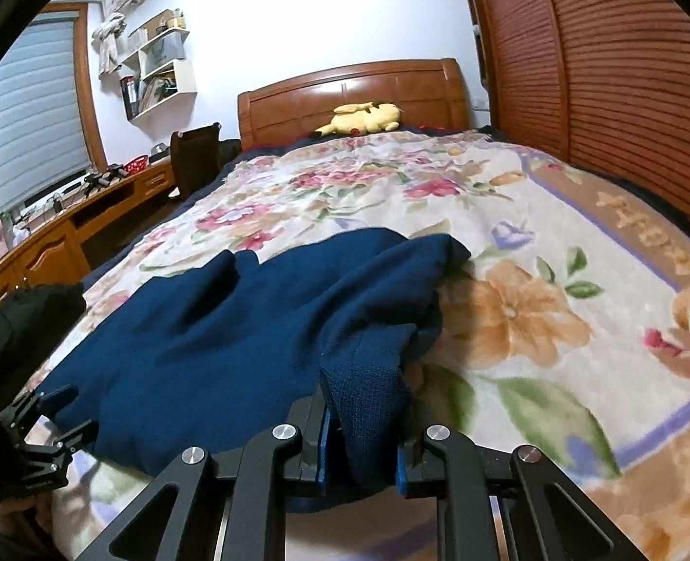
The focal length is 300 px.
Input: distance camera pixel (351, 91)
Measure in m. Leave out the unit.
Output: 1.54
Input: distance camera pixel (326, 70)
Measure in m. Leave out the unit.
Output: 1.53
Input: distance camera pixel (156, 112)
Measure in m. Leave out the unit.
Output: 1.69
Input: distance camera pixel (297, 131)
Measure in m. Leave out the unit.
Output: 1.67
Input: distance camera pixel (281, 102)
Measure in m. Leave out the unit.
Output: 1.63
